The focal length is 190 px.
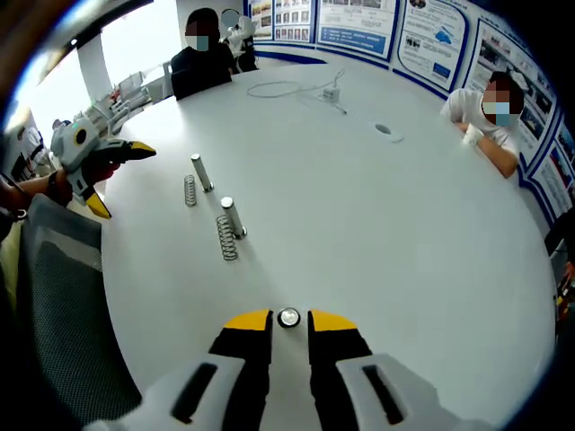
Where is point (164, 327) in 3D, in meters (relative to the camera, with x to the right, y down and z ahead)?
(-0.133, 0.112, 0.145)

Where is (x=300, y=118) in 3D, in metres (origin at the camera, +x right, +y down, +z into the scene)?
(0.021, -0.220, 0.361)

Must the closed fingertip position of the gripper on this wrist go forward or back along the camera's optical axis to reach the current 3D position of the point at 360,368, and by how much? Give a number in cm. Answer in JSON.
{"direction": "back", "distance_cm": 8.0}

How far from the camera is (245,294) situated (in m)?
0.17

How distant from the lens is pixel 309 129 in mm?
334

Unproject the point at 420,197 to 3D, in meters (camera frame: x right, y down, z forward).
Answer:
(0.205, -0.037, 0.249)

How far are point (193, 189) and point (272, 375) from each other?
0.821ft

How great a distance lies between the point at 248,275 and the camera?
0.603 ft

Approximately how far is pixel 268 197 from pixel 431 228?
0.775 feet

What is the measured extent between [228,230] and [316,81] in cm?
63.5

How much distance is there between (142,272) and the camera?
17.5 cm

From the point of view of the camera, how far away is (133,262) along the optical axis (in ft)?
0.59

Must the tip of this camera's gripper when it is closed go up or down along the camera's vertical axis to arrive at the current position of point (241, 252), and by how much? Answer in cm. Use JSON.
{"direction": "up", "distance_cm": 2.8}

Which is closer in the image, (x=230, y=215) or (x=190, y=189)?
(x=230, y=215)

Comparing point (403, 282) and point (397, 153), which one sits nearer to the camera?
point (403, 282)

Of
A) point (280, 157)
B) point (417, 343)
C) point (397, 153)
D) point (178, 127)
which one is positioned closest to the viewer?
point (417, 343)

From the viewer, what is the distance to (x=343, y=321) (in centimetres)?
8.1

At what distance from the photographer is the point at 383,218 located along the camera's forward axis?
8.86 inches

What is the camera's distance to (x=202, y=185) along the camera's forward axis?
0.772 feet

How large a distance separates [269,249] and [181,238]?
110 mm

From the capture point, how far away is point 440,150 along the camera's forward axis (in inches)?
13.66

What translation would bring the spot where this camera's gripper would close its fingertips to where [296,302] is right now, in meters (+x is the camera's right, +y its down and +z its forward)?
(0.001, 0.016, 0.045)

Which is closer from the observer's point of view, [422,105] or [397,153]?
[397,153]

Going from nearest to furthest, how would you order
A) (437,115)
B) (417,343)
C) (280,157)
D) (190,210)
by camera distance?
1. (417,343)
2. (190,210)
3. (280,157)
4. (437,115)

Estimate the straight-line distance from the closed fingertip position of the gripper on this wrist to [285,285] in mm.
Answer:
55

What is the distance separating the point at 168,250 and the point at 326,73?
0.89 metres

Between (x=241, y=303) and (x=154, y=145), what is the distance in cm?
39.7
